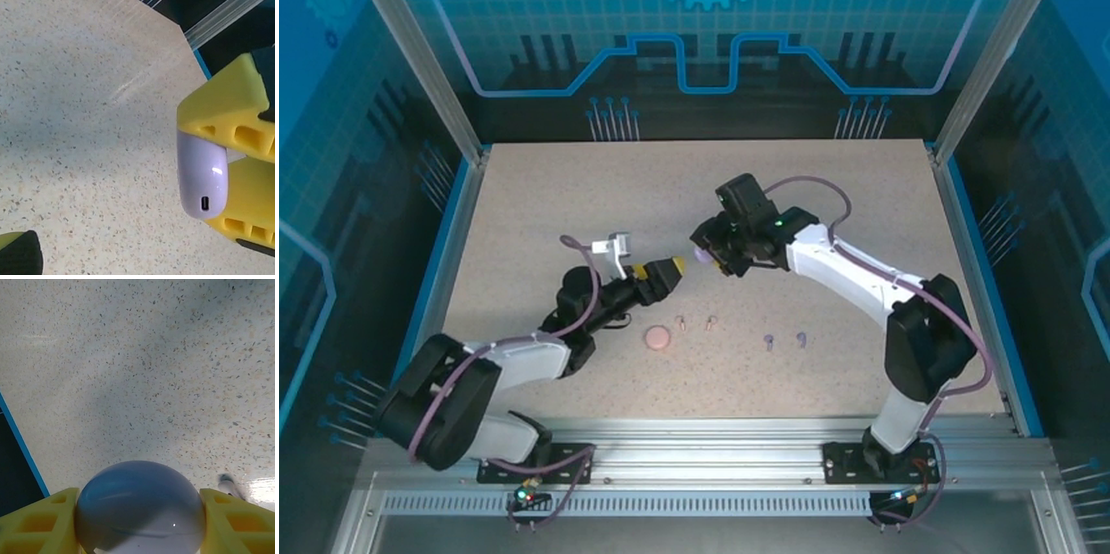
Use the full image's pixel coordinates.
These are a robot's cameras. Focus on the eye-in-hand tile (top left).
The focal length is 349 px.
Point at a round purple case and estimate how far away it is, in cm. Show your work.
Pixel: (201, 174)
Edge pixels: (177, 175), (228, 175)
Apparent size = 228 - 177 = 51 px
Actual size ≈ 2.0 cm
Depth = focal length * actual size / apparent size = 349 * 2.0 / 51 = 13.7 cm
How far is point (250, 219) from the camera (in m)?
0.158
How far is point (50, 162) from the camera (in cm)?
29.6
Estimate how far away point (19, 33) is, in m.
0.350
